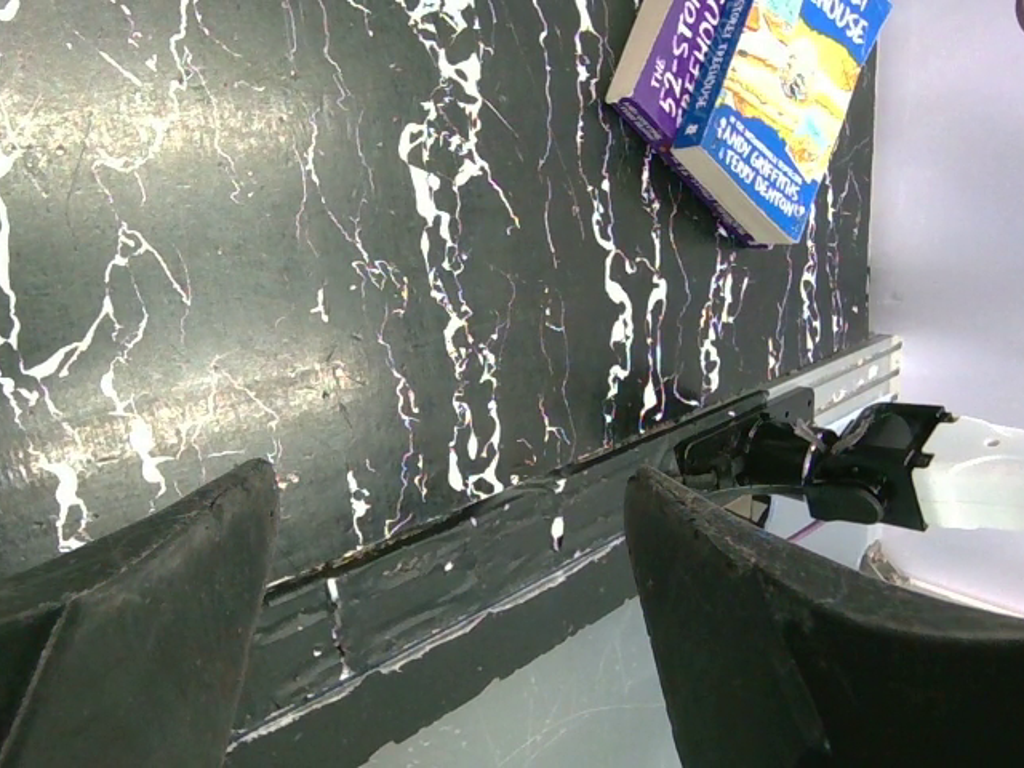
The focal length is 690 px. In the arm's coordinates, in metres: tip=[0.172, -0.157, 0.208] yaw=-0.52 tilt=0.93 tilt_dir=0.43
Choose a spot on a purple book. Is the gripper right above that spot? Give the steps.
Purple book: pixel (672, 32)
Going straight down, the gripper lands at: (174, 371)
Gap right in the picture ≈ 0.301 m
Gap up in the picture ≈ 0.192 m
Picture right, in the arm's axes = (cos(yaw), sin(yaw)) = (cos(-0.52), sin(-0.52)) = (0.868, -0.497)
Picture up, in the arm's axes = (-sin(yaw), cos(yaw)) = (0.497, 0.868)
Move = gap right * picture right + gap up * picture up = 0.301 * (0.868, -0.497) + 0.192 * (0.497, 0.868) = (0.357, 0.017) m
Target = tip + move = (0.172, -0.157) + (0.357, 0.017) = (0.529, -0.140) m
Length of the move = sqrt(0.357^2 + 0.017^2) = 0.357 m
Lined up (within 0.02 m)? 0.357 >= 0.02, so no
